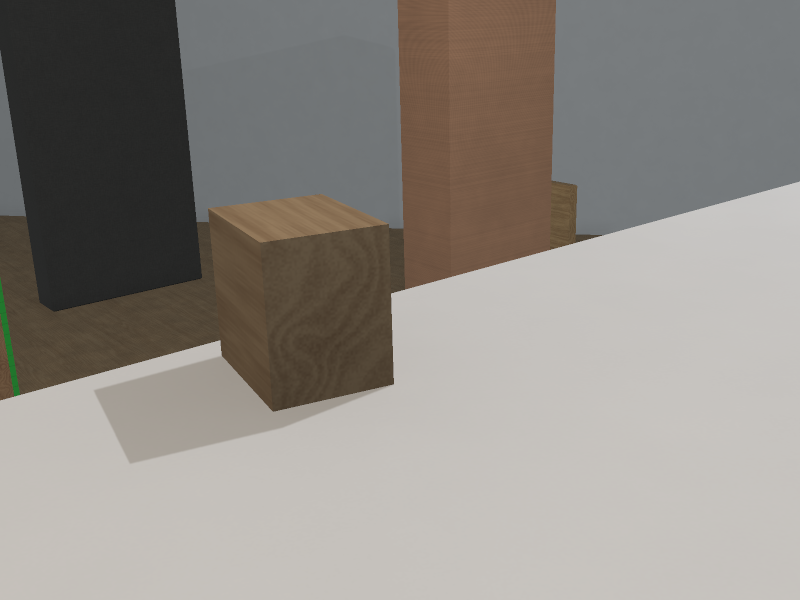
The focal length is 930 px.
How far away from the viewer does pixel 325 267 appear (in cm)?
19.3

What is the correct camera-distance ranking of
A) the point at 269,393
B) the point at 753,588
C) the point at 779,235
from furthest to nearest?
1. the point at 779,235
2. the point at 269,393
3. the point at 753,588

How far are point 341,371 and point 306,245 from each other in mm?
30

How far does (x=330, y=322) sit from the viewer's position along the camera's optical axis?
19.7 centimetres

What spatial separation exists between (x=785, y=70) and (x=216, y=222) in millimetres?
3322

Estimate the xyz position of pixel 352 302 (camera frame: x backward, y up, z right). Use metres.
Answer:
(-0.199, -0.001, -0.010)

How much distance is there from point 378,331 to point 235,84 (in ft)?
11.774

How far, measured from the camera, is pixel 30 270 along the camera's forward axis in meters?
3.220

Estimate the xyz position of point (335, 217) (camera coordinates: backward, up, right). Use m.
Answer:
(-0.205, 0.018, -0.014)

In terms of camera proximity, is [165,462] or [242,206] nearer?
[165,462]

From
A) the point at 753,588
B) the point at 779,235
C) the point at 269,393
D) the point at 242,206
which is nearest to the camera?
the point at 753,588

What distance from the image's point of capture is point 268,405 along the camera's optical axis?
0.199 metres

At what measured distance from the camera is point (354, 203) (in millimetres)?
3667

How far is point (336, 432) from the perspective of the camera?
0.187m

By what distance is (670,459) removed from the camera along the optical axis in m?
0.173

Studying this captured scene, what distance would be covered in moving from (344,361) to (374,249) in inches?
1.00

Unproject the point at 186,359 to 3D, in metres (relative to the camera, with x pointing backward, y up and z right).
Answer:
(-0.227, -0.015, -0.052)

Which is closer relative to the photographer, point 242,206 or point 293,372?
point 293,372

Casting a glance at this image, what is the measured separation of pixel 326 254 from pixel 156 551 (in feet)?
0.232

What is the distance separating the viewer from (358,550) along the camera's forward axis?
147mm

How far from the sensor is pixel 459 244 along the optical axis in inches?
52.91
